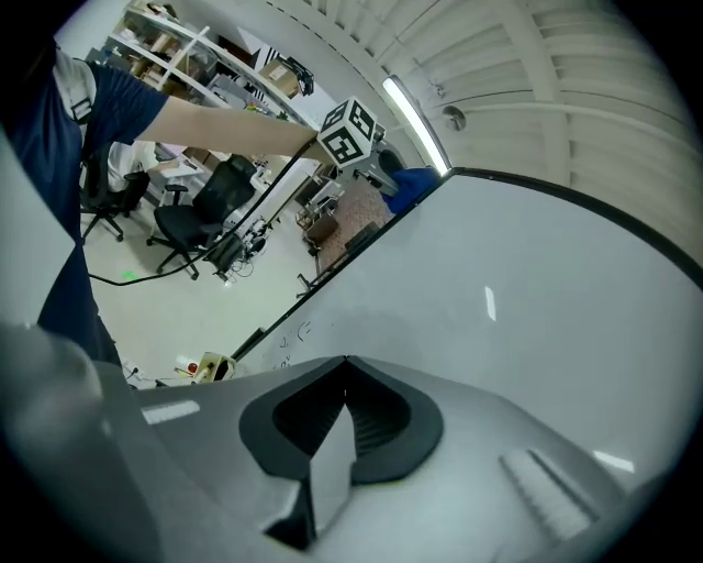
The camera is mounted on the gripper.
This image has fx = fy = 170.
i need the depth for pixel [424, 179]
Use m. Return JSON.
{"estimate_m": 0.28}

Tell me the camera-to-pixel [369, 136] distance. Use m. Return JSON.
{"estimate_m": 0.21}

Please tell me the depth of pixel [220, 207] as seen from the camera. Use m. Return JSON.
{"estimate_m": 1.29}

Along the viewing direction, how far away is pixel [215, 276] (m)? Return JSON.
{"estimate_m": 1.63}

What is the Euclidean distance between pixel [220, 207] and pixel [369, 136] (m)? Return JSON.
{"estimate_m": 1.70}

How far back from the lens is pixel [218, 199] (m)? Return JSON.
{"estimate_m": 1.26}

